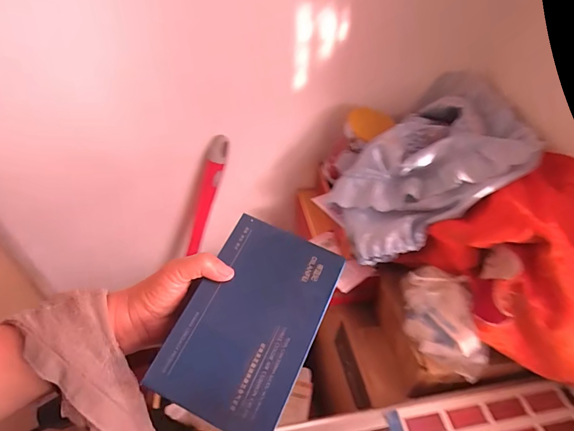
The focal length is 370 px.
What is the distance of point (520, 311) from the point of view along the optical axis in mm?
467

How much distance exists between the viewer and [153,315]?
0.341m

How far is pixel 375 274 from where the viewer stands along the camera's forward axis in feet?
2.209

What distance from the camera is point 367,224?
59.3cm

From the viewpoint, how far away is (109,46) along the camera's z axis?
444 millimetres

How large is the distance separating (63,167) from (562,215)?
2.867 ft

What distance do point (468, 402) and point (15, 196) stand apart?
36.87 inches

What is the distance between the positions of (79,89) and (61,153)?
22.7cm

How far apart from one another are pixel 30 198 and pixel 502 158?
3.003 ft

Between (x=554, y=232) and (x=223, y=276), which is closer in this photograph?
(x=223, y=276)

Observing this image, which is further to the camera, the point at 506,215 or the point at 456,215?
the point at 456,215

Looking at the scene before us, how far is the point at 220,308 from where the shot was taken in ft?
1.103

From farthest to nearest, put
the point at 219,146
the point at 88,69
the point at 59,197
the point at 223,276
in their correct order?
the point at 59,197, the point at 219,146, the point at 88,69, the point at 223,276

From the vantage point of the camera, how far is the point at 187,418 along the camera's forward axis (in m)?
0.748

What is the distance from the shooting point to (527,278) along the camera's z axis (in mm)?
450

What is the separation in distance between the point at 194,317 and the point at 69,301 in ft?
0.369

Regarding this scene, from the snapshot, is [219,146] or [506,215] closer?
[506,215]

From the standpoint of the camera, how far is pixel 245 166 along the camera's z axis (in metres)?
0.849

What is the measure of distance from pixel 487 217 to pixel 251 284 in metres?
0.331

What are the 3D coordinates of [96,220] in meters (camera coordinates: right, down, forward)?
(-0.463, 0.011, 0.891)

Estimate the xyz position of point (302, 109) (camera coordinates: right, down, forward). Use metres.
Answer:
(0.032, -0.216, 0.745)

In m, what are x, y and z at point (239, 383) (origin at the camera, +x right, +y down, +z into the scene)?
(-0.039, 0.140, 0.305)

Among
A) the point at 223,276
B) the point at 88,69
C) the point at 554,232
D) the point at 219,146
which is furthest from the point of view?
the point at 219,146
